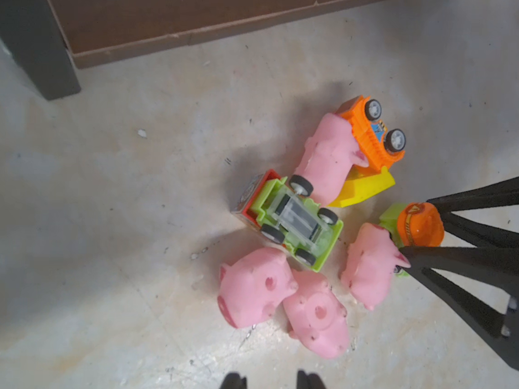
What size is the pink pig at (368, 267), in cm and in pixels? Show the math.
Actual size ~ 3.8 cm
Opposite edges: (350, 292), (391, 238)
Apparent size = sqrt((391 - 350)**2 + (292 - 238)**2) = 68 px
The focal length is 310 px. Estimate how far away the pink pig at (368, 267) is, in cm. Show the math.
Depth = focal length * actual size / apparent size = 310 * 3.8 / 68 = 17.3 cm
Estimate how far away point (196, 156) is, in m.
0.161
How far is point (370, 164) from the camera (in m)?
0.182
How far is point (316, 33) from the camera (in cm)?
19.0
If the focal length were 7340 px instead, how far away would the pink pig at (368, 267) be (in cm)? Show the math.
Depth = focal length * actual size / apparent size = 7340 * 3.8 / 68 = 410.2 cm
